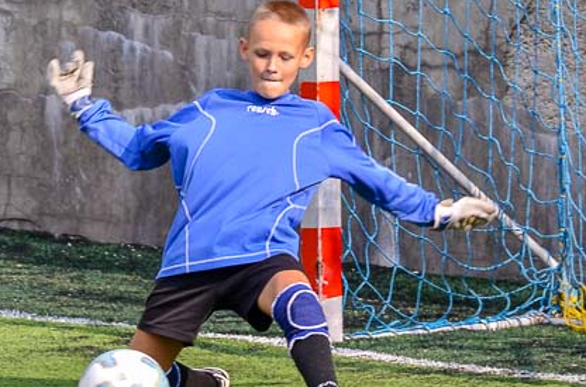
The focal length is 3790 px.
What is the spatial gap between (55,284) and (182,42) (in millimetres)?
2290

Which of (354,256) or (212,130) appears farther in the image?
(354,256)

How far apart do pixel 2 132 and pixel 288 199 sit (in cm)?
908

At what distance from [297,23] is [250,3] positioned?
7063 mm

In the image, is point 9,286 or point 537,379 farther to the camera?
point 9,286

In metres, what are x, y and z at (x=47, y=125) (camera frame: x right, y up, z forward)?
(-1.29, 0.35, 19.81)

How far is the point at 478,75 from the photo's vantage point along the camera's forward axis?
1694cm

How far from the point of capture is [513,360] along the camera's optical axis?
13.4 metres

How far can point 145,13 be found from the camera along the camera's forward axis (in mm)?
19029

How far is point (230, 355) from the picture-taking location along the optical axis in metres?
13.6

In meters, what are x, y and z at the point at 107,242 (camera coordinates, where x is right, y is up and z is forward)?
(-0.95, -0.25, 19.47)

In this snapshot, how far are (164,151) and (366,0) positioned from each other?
244 inches

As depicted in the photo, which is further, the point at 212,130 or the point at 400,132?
the point at 400,132

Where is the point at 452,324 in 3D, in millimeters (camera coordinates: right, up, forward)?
(633, -519, 15004)

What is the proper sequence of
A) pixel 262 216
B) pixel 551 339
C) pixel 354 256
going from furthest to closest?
pixel 354 256 > pixel 551 339 > pixel 262 216

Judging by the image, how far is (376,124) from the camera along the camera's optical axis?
17.4 metres

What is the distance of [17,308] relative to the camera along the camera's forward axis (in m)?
15.4

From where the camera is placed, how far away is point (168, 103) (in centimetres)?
1889

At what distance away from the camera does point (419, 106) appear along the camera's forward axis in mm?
17245

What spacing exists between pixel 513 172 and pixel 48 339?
11.1 feet

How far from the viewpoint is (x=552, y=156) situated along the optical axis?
54.3 feet

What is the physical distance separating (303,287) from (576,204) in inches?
222

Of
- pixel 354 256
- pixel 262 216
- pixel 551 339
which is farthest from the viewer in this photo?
pixel 354 256
